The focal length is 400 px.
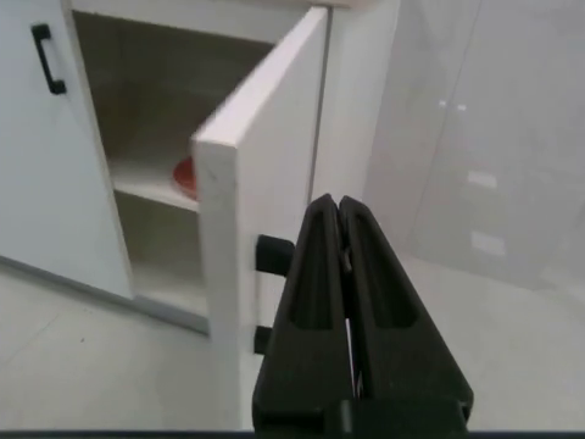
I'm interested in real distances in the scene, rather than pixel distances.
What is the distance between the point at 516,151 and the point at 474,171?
0.371 ft

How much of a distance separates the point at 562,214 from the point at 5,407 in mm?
1379

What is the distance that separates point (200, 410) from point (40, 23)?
28.35 inches

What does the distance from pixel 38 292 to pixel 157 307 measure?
0.325m

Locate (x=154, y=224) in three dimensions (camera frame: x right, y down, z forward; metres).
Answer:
(-0.366, 0.014, 1.066)

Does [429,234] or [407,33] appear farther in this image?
[429,234]

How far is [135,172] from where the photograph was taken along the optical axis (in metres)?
0.760

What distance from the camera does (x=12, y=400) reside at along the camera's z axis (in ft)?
2.645

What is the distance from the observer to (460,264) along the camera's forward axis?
1.247 m

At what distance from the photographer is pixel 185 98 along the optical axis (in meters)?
1.036

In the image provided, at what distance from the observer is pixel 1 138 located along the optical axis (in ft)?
2.495

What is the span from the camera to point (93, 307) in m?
0.987

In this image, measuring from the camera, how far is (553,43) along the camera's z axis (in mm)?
825

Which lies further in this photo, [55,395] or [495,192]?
[495,192]

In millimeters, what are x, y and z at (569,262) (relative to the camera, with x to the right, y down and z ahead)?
(871, 136, 1177)

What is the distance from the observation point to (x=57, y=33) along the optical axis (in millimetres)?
570

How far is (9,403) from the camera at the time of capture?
2.632ft

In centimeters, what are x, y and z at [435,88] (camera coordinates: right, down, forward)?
(36.2, -33.0, 96.6)

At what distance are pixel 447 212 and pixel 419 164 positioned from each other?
0.597 ft

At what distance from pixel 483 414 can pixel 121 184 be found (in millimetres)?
858
